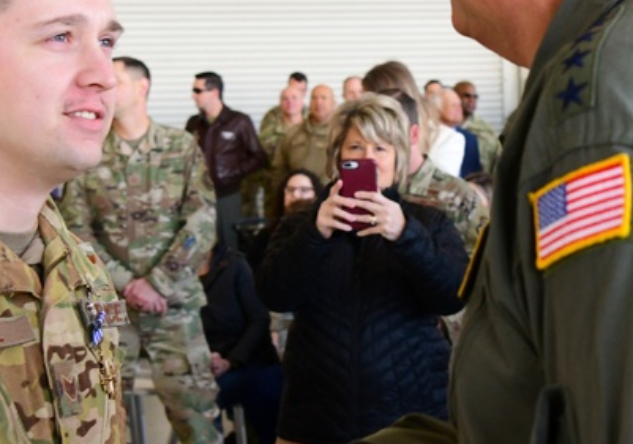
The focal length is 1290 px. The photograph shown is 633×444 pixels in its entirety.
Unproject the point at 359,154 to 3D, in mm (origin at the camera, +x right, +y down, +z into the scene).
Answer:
(119, -190, 3591)

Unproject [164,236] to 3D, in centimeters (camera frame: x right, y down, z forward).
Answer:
(-67, 6, 566)

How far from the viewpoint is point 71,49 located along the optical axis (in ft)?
6.11

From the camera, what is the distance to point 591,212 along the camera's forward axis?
1.04m

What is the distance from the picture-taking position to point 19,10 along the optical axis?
5.99 feet

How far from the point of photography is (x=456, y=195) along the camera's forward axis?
4.28 metres

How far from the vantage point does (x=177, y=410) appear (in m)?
5.49

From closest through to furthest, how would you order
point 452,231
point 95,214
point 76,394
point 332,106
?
point 76,394, point 452,231, point 95,214, point 332,106

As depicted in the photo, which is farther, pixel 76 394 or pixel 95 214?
pixel 95 214

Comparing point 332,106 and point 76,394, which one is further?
point 332,106

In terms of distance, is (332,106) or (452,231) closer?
(452,231)

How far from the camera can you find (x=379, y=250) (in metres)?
3.42

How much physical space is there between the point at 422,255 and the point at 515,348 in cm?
212

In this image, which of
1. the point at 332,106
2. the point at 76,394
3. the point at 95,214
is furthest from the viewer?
the point at 332,106

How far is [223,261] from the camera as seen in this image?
6107mm

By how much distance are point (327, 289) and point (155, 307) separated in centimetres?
221

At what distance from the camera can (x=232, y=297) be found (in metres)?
5.79

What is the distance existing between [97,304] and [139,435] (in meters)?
4.45

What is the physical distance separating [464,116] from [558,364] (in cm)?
973

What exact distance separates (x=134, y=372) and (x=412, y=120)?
2.17 metres

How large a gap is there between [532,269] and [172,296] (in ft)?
14.8

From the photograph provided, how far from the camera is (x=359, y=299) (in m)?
3.41

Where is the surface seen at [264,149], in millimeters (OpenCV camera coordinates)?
(-424, -590, 10401)
